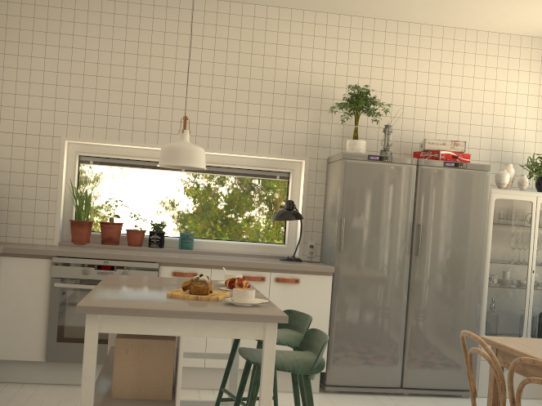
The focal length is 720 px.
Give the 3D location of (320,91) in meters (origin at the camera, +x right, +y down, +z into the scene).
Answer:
(0.39, -0.88, 5.76)

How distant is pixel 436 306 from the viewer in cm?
532

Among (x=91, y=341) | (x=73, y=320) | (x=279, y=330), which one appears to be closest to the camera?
(x=91, y=341)

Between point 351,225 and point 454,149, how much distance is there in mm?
993

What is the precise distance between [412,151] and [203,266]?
6.53ft

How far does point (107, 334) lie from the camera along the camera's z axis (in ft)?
16.2

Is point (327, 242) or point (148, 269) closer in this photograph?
point (148, 269)

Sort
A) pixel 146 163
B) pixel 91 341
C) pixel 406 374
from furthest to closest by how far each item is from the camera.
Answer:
pixel 146 163
pixel 406 374
pixel 91 341

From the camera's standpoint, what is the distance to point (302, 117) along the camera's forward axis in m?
5.73

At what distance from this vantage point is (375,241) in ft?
17.3

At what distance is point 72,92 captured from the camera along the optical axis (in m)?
5.49

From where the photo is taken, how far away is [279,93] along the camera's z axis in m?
5.71

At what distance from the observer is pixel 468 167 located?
539 centimetres

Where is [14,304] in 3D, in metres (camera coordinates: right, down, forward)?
(-1.72, 0.68, 4.87)

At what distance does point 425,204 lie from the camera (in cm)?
532

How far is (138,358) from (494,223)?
3452 mm

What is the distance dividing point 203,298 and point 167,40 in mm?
3051

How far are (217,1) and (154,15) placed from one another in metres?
0.50

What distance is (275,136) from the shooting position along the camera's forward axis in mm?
5703

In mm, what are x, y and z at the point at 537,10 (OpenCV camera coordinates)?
(1946, -1406, 5324)

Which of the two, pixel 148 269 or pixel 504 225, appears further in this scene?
pixel 504 225

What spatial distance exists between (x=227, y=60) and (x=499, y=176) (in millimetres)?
2259

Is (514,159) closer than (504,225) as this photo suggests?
No
